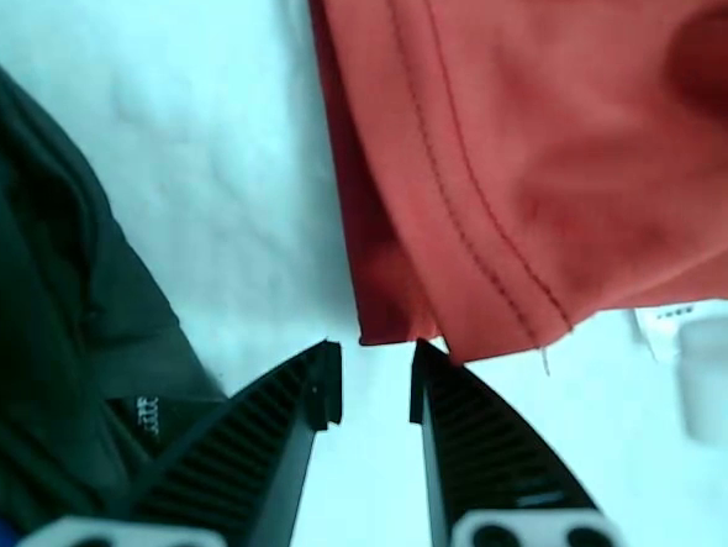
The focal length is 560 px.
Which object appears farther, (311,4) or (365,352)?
(365,352)

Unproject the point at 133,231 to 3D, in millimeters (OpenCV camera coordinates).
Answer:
(-53, -10, 128)

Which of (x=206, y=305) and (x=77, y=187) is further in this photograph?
(x=206, y=305)

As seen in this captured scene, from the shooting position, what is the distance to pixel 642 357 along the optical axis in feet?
0.455

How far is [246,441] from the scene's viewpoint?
0.302 ft

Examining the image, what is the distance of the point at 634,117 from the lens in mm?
116

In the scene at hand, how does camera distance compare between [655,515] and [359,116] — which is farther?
[655,515]

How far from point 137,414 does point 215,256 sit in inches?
1.83

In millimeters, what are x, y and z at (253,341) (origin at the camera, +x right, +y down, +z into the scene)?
(-27, 17, 138)

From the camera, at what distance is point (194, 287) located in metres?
0.133

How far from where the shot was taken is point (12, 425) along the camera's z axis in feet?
0.372

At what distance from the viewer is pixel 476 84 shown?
110 millimetres

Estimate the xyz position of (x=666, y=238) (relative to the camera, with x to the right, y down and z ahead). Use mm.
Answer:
(63, -7, 116)

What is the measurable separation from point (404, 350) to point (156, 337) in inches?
2.30

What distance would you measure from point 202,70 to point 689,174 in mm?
104

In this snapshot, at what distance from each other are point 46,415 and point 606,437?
0.134 meters

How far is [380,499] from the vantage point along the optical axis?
0.155 meters

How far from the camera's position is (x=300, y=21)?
11.3 centimetres

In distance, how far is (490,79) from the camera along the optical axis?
110 millimetres

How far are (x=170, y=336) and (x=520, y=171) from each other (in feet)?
0.282
